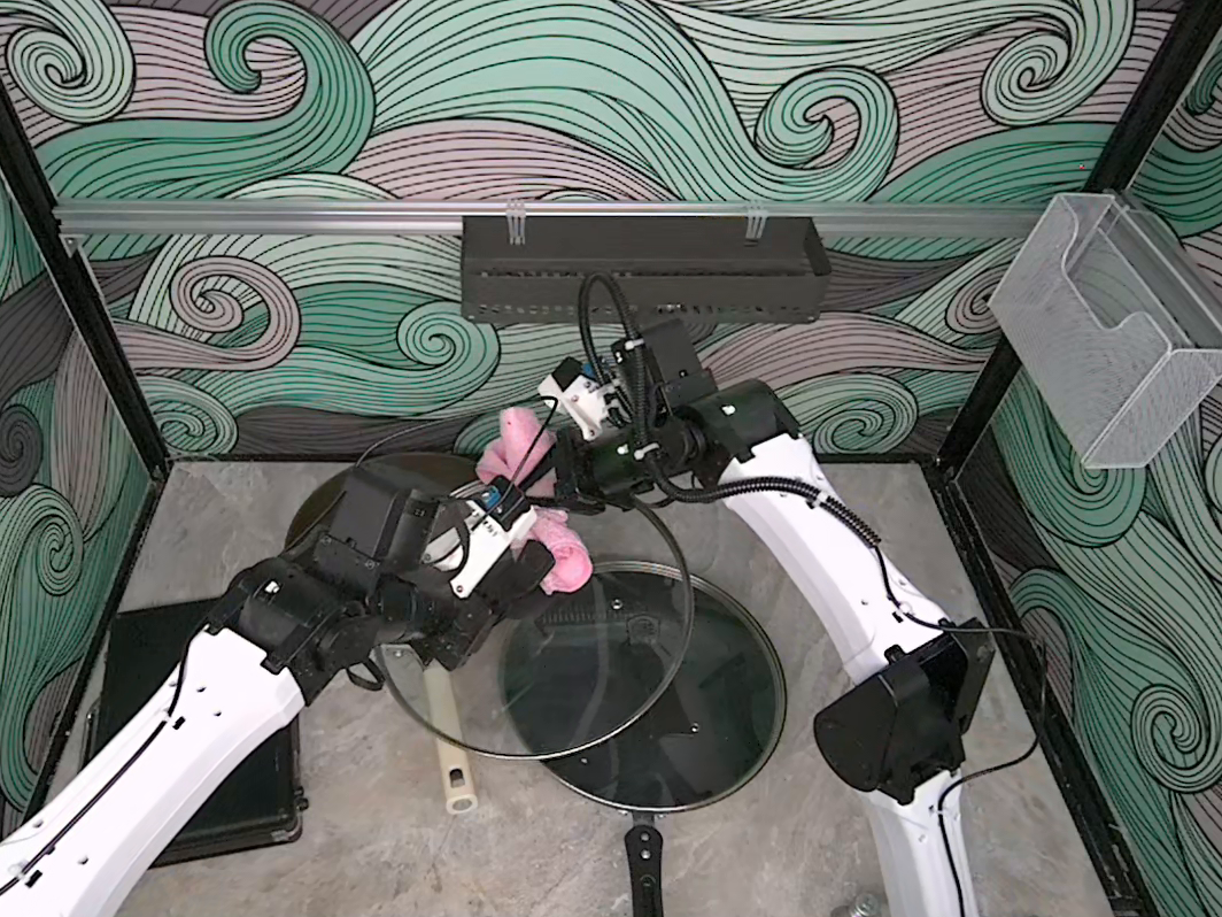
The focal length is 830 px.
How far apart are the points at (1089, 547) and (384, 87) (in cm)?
96.0
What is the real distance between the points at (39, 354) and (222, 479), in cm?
29.6
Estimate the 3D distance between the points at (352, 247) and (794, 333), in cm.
58.7
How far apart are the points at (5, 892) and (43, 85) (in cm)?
83.2
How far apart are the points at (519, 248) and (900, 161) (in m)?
0.438
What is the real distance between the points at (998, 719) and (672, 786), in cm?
38.7
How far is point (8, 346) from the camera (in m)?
0.932
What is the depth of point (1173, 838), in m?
0.866
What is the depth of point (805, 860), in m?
0.863
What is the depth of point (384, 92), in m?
0.887
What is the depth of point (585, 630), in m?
1.037
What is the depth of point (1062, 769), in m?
0.949
